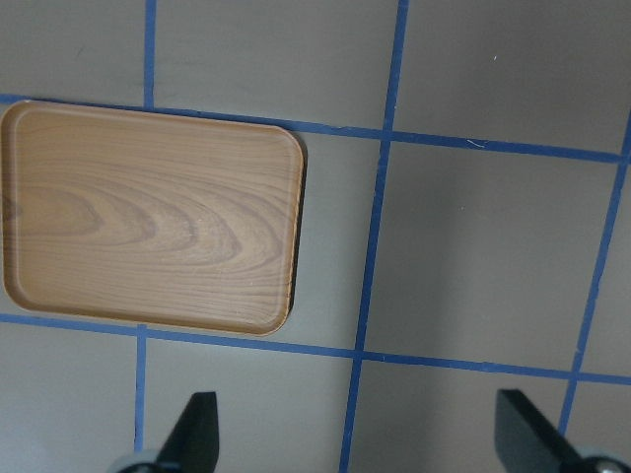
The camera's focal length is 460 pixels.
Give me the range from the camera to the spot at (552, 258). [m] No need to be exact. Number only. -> 0.48
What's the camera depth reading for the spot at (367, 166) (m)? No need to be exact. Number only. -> 0.47
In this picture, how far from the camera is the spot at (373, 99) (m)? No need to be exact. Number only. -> 0.46
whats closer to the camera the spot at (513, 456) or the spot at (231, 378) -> spot at (513, 456)
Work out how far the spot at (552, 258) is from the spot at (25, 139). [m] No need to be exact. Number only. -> 0.56
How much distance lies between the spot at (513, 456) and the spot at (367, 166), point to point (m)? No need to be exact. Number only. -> 0.36
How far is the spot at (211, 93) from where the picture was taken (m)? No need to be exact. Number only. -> 0.46
